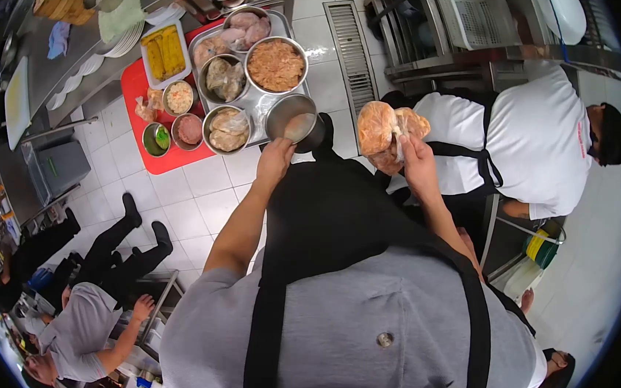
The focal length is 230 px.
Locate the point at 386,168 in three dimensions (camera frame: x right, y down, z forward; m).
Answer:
(0.167, -0.055, 0.474)

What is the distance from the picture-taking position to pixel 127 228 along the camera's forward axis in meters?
1.37

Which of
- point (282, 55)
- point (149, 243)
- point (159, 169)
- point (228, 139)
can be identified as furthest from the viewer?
point (149, 243)

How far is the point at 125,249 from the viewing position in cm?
147.0

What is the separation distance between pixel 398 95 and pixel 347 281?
1.25 meters

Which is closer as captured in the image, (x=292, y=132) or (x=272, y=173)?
(x=272, y=173)

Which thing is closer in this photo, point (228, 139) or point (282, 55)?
point (282, 55)

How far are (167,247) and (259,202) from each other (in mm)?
1419

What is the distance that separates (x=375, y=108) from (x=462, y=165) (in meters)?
0.28

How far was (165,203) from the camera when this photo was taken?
4.531 ft

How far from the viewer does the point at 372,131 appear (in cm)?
41.5

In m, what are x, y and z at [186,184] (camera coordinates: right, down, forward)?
(-0.831, -0.050, 1.358)

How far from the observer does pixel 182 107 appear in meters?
0.62

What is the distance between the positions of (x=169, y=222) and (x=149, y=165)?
34.93 inches

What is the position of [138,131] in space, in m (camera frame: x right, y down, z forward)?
(-0.685, -0.236, 0.682)

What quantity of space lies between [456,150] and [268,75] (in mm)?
531

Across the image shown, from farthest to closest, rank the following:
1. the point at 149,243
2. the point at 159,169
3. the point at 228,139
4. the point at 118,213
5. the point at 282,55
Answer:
the point at 149,243, the point at 118,213, the point at 159,169, the point at 228,139, the point at 282,55

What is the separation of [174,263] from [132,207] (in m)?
0.57

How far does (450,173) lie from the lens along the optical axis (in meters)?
0.51

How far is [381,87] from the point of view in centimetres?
122.7

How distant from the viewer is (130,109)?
64.2 centimetres

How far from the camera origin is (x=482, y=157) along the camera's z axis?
1.415 feet
